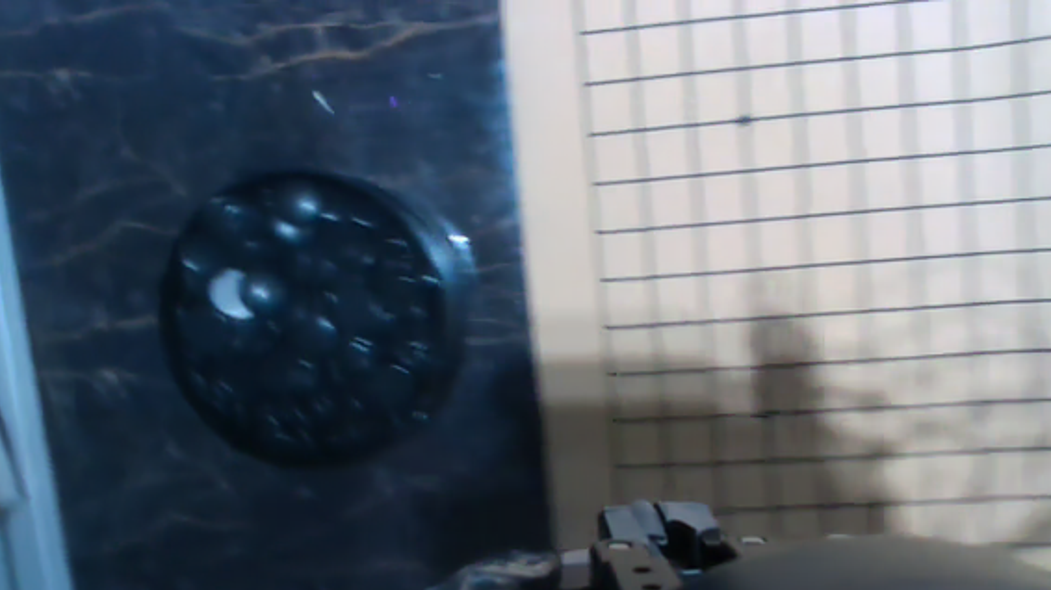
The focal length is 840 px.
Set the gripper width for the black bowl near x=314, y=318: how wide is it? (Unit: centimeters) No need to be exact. approx. 13 cm
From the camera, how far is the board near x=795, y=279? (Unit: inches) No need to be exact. approx. 15 in
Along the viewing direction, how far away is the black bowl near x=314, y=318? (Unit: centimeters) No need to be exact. approx. 37 cm
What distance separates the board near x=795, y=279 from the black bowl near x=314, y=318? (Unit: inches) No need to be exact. approx. 9 in
